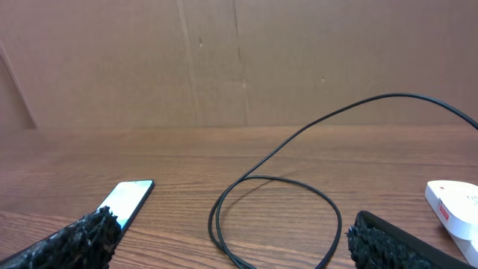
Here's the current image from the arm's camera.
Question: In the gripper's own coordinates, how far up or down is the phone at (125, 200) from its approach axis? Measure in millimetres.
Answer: Down 209 mm.

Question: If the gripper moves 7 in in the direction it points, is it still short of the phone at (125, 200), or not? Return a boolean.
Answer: True

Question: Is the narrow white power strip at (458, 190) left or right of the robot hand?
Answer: Right.

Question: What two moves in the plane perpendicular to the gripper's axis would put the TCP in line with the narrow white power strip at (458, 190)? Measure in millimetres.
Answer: Right 288 mm and down 127 mm.

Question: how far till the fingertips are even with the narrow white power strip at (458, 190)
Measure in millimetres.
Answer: ~185 mm.

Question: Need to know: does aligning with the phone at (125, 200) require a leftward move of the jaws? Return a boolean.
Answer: True

